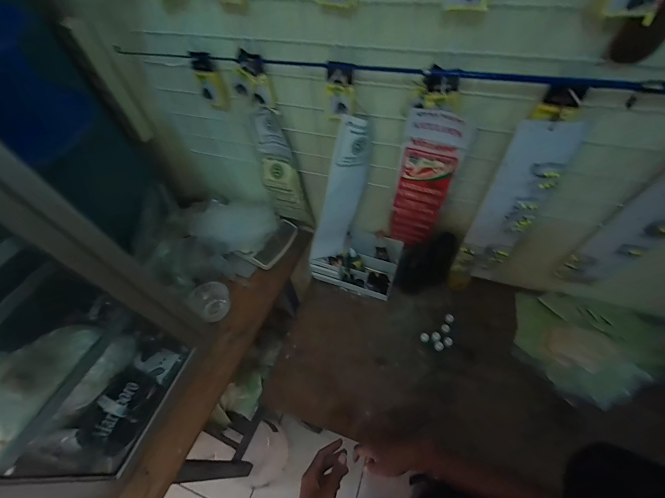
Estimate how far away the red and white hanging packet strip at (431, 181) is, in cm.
66.7
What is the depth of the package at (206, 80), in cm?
63.0
